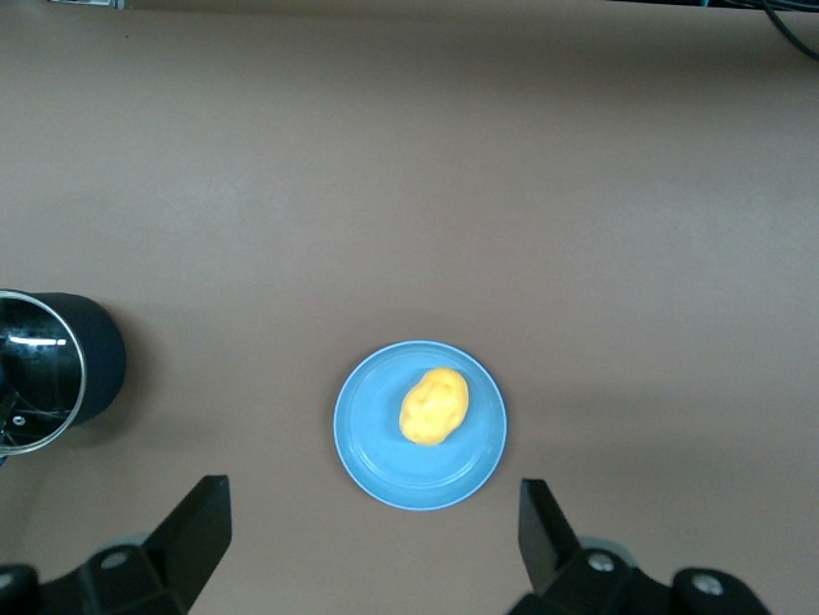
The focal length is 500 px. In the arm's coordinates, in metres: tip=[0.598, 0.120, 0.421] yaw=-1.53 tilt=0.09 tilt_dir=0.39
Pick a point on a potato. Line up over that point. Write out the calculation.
Potato: at (433, 409)
Where the gripper would land: (411, 350)
Offset right in the image ≈ 0.024 m
Offset up in the image ≈ -0.060 m
Image right, in the arm's axes = (cos(yaw), sin(yaw)) = (cos(-1.53), sin(-1.53)) = (0.041, -0.999)
Image up, in the arm's axes = (-sin(yaw), cos(yaw)) = (0.999, 0.041)
Move = offset right × image right + offset up × image up = 0.024 × (0.041, -0.999) + (-0.060) × (0.999, 0.041) = (-0.059, -0.026) m
Target = tip + move = (0.598, 0.120) + (-0.059, -0.026) = (0.539, 0.094) m
Length of the move = √((-0.059)² + (-0.026)²) = 0.064 m
Lined up before moving (within 0.02 m)? 0.064 ≥ 0.02, so no
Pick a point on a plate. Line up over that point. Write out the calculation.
Plate: at (407, 474)
Where the gripper would land: (411, 350)
Offset right in the image ≈ -0.007 m
Offset up in the image ≈ -0.150 m
Image right, in the arm's axes = (cos(yaw), sin(yaw)) = (cos(-1.53), sin(-1.53)) = (0.041, -0.999)
Image up, in the arm's axes = (-sin(yaw), cos(yaw)) = (0.999, 0.041)
Move = offset right × image right + offset up × image up = -0.007 × (0.041, -0.999) + (-0.150) × (0.999, 0.041) = (-0.150, 0.001) m
Target = tip + move = (0.598, 0.120) + (-0.150, 0.001) = (0.448, 0.121) m
Length of the move = √((-0.150)² + 0.001²) = 0.150 m
Lined up before moving (within 0.02 m)? 0.150 ≥ 0.02, so no
